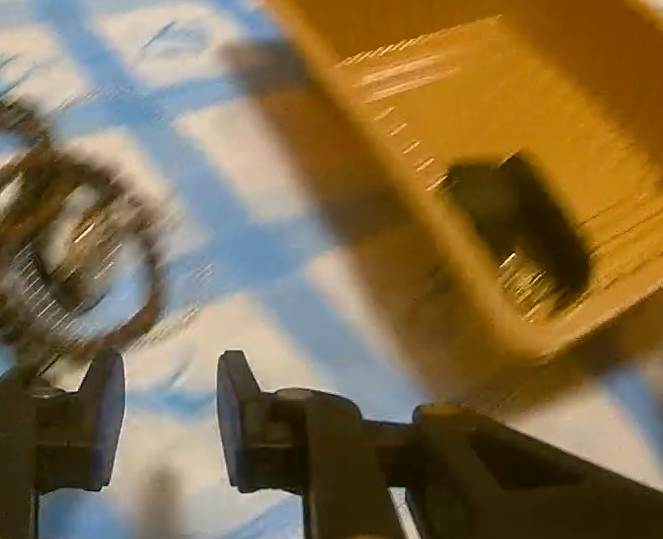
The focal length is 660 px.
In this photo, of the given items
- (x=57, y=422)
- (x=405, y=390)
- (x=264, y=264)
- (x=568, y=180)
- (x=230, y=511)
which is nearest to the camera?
(x=57, y=422)

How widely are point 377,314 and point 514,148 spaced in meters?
0.153

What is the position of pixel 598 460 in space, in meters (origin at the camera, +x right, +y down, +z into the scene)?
(0.116, 0.080, 0.256)

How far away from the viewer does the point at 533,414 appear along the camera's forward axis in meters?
0.263

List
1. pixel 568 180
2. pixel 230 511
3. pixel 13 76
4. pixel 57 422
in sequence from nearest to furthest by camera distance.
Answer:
1. pixel 57 422
2. pixel 230 511
3. pixel 13 76
4. pixel 568 180

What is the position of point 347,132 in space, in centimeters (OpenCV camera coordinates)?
(1.0, -7.5, 35.9)

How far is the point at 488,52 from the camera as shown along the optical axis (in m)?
0.418

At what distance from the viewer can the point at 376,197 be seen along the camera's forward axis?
32.9 cm

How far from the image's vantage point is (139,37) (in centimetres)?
37.0

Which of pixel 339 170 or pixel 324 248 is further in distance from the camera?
pixel 339 170

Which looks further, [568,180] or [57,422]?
[568,180]

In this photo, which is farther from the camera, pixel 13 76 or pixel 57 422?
pixel 13 76

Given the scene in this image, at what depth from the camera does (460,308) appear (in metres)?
0.291

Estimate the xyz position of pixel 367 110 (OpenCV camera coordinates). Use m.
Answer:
(0.017, -0.068, 0.283)

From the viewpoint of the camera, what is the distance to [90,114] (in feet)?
1.022

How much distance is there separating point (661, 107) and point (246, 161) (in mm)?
245

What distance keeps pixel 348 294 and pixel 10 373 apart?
14.0cm

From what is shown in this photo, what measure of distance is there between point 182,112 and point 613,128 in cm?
25.8

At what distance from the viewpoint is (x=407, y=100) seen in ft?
1.270

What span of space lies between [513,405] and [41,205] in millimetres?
204

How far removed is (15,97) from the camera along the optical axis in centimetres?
30.5

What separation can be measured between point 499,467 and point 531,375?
0.199 meters

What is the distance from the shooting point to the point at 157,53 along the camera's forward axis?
0.363m
